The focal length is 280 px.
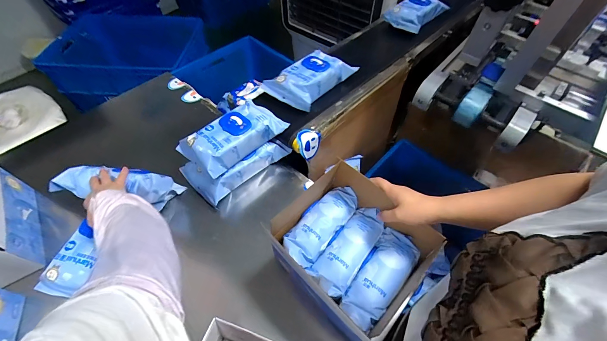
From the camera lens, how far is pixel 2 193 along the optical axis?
613mm

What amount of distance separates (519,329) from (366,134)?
88.5 cm

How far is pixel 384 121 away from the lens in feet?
3.493

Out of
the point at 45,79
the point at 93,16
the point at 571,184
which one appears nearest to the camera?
the point at 571,184

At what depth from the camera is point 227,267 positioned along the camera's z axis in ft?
2.454

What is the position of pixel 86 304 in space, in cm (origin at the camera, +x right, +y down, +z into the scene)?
(-17.5, 10.8, 22.5)

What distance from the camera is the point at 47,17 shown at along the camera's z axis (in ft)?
6.127

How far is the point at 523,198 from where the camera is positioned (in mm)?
391

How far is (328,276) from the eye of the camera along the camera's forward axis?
508 mm

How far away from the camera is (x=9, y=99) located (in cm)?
108.6

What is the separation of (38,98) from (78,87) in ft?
1.377

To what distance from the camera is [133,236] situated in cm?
37.9

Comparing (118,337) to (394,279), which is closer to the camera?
(118,337)

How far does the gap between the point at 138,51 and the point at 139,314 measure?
1.943m

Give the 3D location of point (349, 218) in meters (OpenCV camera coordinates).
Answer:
(0.099, 0.104, 0.597)

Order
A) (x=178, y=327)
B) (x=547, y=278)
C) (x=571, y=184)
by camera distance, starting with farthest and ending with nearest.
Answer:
(x=571, y=184) > (x=178, y=327) > (x=547, y=278)

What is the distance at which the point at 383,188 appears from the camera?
20.22 inches

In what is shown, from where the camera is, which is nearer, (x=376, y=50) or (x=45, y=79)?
(x=376, y=50)

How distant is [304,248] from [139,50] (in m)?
1.805

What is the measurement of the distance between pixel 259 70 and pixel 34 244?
128.1 centimetres

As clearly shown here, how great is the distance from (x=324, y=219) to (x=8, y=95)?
53.44 inches

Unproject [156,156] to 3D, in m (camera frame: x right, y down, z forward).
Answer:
(-1.098, -0.103, 2.084)

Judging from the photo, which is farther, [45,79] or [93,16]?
[93,16]
